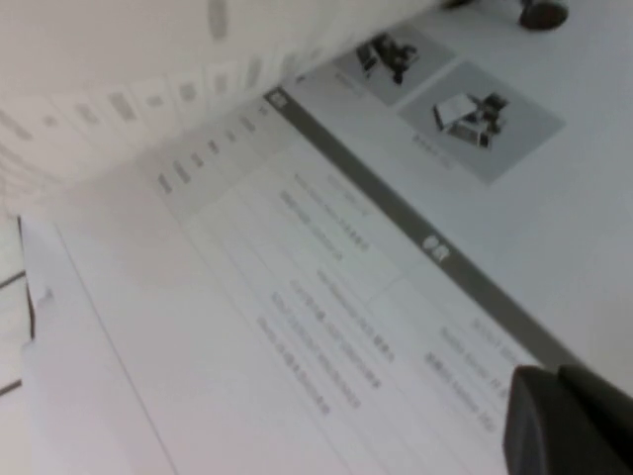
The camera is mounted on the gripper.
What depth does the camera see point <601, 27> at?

The camera is separated from point <601, 27> by 193 mm.

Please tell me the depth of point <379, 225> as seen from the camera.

The image puts point <379, 225> at a depth of 185 mm.

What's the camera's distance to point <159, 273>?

Point <159, 273> sits 202 mm from the camera.

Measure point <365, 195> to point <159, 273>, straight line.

distance from point <365, 195> to point <159, 273> is roughly 74 mm

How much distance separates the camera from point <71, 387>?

Point <71, 387> sits 197 mm from the camera.

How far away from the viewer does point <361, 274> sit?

Point <361, 274> appears at a camera distance of 180 mm.

